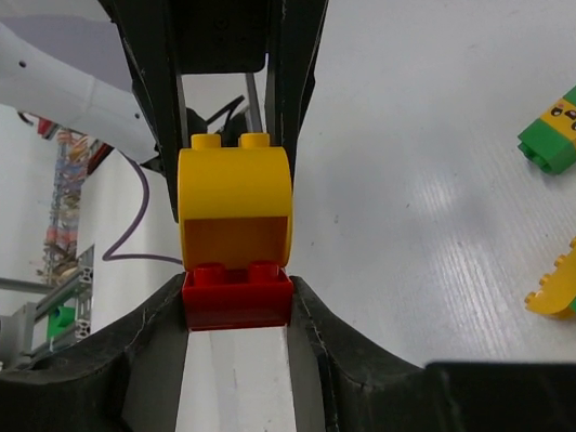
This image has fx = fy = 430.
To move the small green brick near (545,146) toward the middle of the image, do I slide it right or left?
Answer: left
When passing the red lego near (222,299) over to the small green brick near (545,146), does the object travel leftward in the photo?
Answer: no
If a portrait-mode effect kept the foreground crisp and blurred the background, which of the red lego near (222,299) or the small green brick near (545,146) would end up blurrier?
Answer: the small green brick
